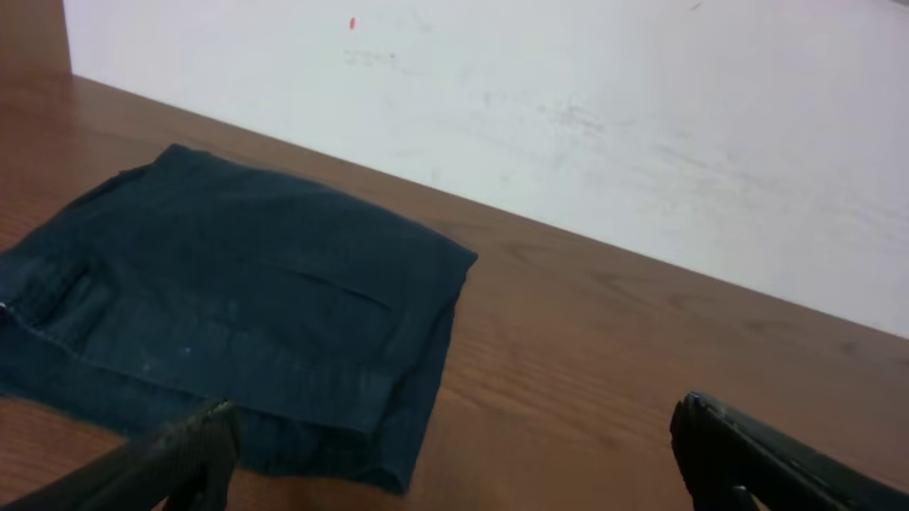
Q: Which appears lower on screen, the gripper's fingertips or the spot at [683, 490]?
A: the spot at [683, 490]
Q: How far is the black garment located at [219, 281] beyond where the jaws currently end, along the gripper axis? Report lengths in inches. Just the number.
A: 7
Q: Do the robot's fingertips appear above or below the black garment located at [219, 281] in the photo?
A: below
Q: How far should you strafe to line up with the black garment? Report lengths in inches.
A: left: 6
